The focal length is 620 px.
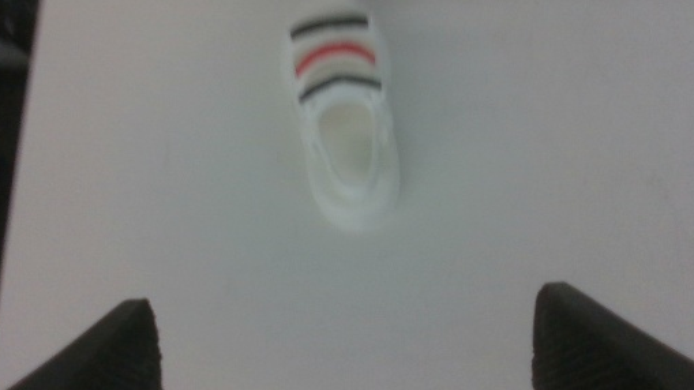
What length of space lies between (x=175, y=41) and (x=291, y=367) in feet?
0.629

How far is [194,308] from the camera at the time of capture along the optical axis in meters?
0.322

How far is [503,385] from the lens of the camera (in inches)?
12.22

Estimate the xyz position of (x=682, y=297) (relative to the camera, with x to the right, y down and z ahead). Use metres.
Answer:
(0.167, 0.051, 0.316)

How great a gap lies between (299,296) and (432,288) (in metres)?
0.069

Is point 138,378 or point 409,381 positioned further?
point 409,381

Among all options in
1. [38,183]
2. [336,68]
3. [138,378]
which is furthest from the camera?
[38,183]

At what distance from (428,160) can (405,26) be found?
0.078 meters

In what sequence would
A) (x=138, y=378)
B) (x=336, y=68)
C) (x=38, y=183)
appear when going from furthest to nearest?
1. (x=38, y=183)
2. (x=336, y=68)
3. (x=138, y=378)

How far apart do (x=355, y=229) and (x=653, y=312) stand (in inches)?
6.06

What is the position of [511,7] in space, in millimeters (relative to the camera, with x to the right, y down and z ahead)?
(92, -105, 346)

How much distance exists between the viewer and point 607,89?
335mm

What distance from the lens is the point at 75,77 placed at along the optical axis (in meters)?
0.348

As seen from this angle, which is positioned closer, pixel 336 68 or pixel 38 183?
pixel 336 68

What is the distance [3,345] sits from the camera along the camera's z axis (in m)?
0.325

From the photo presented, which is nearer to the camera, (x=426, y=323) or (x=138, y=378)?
(x=138, y=378)

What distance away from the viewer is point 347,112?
0.316 m

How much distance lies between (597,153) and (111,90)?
0.268m

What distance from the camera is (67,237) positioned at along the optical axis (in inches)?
13.11

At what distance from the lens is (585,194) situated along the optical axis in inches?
12.87

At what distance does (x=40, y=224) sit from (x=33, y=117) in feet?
0.200

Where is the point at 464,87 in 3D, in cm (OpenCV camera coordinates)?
(6.4, -5.8, 33.7)

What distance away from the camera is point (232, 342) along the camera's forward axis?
31.9cm
